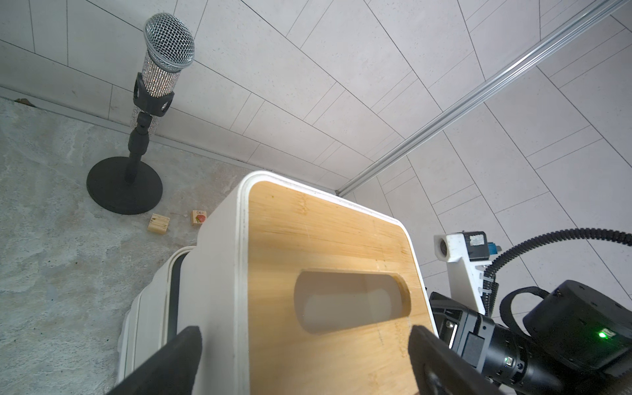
How far past the fingertips, in the pointing direction, is the small wooden cube at (159, 223), in inches? Roughly is fine. Format: JSON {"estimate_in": 12}
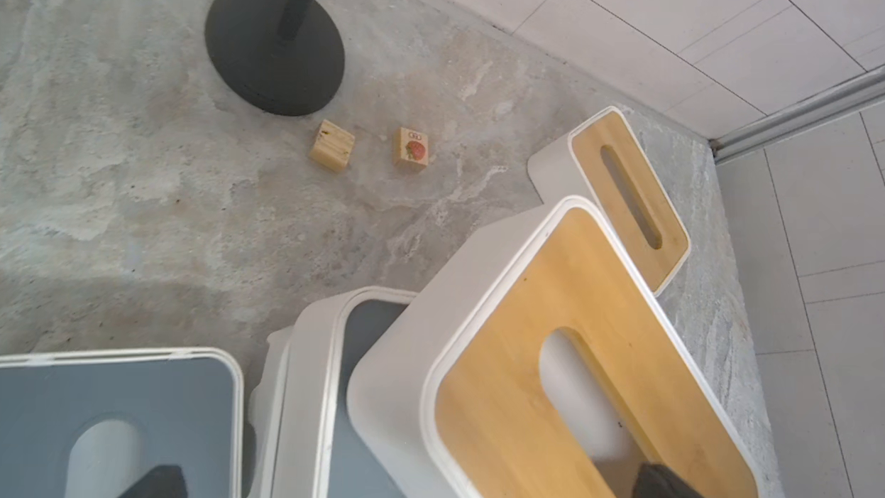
How far past the fingertips, in the pointing direction, is the round black stand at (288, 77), in inches? Roughly is fine. Format: JSON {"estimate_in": 13}
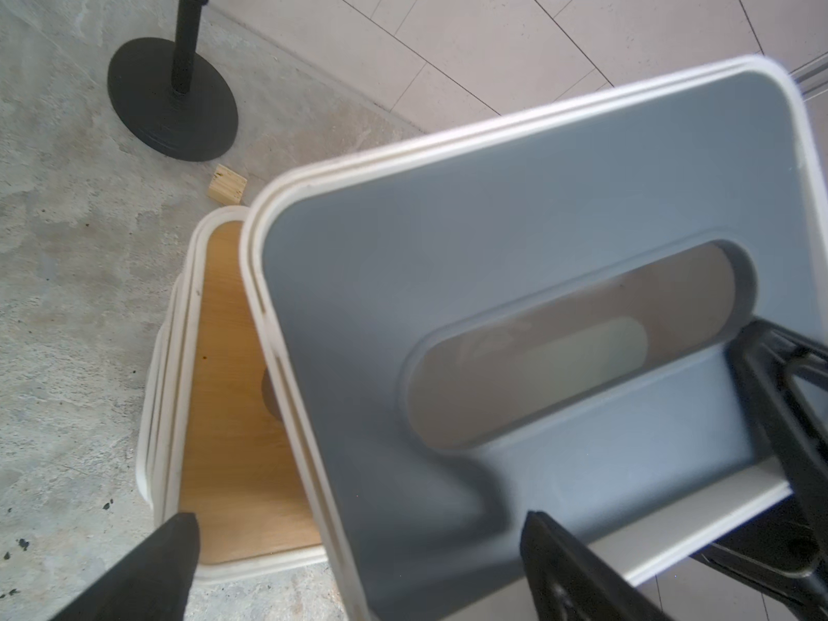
How far past the fingertips, in the pointing direction, is the small wooden cube, in inches? Roughly is fine. Format: JSON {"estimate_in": 12}
